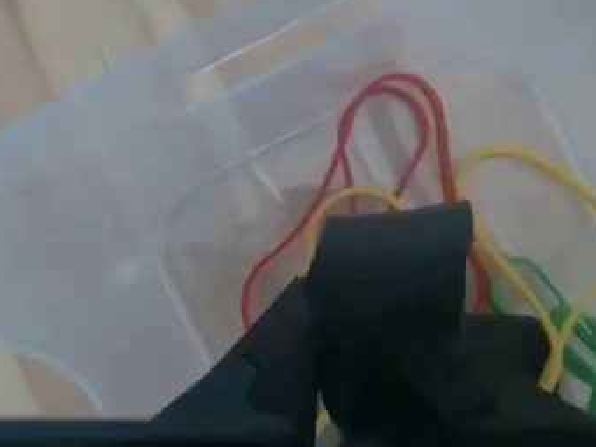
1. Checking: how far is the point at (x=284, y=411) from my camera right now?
I'd say 6.2 centimeters.
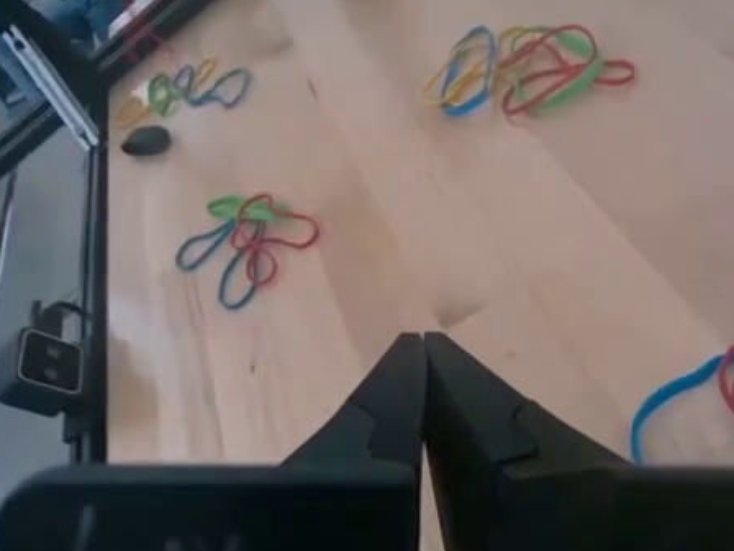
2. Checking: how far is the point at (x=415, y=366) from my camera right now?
I'd say 8.7 centimeters.
